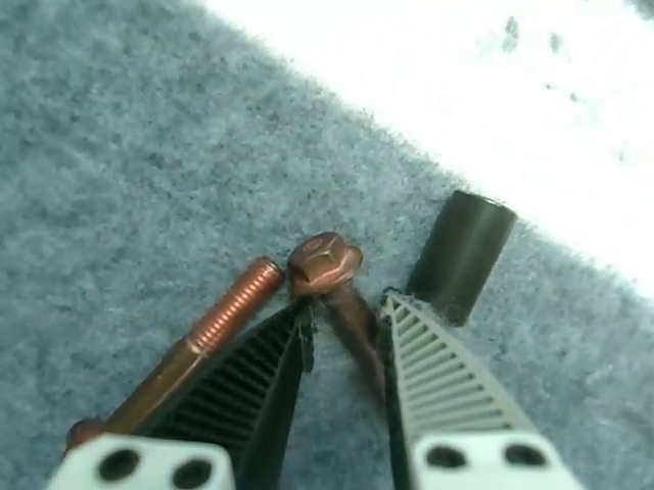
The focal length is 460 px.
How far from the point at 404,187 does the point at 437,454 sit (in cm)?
7.4

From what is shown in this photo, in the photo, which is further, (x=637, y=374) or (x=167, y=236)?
(x=637, y=374)

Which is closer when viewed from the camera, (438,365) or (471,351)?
(438,365)

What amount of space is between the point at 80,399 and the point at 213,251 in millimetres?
53

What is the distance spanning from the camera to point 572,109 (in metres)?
0.134

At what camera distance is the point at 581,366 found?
149mm

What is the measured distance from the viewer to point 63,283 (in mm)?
118

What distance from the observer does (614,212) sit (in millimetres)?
142

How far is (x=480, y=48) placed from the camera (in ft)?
0.416

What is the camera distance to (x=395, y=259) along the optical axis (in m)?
0.132

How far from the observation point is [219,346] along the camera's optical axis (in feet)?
0.397

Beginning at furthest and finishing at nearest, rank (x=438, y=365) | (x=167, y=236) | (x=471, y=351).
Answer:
(x=471, y=351)
(x=167, y=236)
(x=438, y=365)

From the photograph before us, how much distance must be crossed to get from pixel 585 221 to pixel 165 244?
0.403 feet

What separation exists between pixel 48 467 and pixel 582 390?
0.162 metres

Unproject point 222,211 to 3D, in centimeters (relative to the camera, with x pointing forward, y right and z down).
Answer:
(12.2, -2.8, -0.9)

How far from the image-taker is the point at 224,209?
0.400 ft

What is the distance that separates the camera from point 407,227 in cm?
13.2

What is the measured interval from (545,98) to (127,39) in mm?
113

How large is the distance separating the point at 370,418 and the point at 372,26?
0.365 feet

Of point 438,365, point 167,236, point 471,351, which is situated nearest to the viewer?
point 438,365

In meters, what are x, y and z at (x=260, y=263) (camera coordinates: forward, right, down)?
(0.121, -0.018, 0.005)

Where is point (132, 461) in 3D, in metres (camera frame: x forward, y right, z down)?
(0.076, -0.032, 0.036)

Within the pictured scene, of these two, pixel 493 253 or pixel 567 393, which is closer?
pixel 493 253
